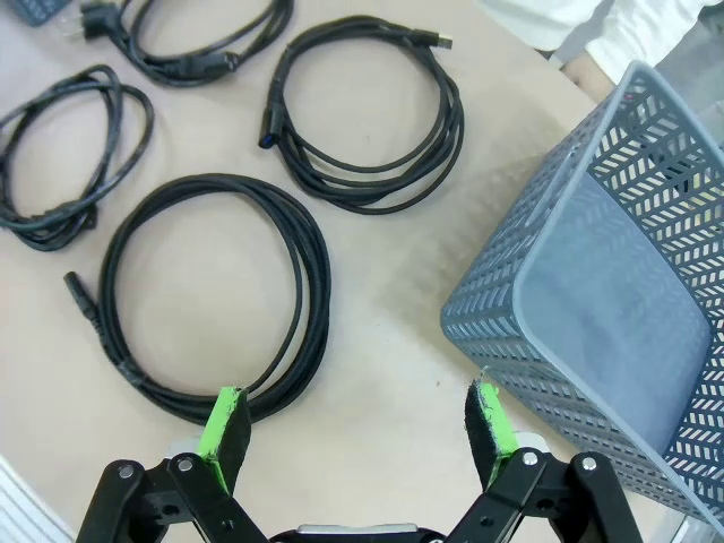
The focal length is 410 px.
Need depth of the point at column 367, row 221 from the camera. Approximately 287 mm.
How far does the point at column 556, row 206 lie from the point of view of this shot? Approximately 171 mm.
Estimate how far the point at column 396, row 216 lies from the point at column 163, row 301 in the physical scene. I'd say 175 mm.
How much distance separates the camera from the point at column 396, row 216? Around 291 mm.
Is the separation between the point at column 113, row 112 and the camera under 100 mm? Write 1 for yes and 0 for no. 0
am i right that the point at column 163, row 301 is further from camera than the point at column 453, row 60
Write 1 for yes and 0 for no. 0
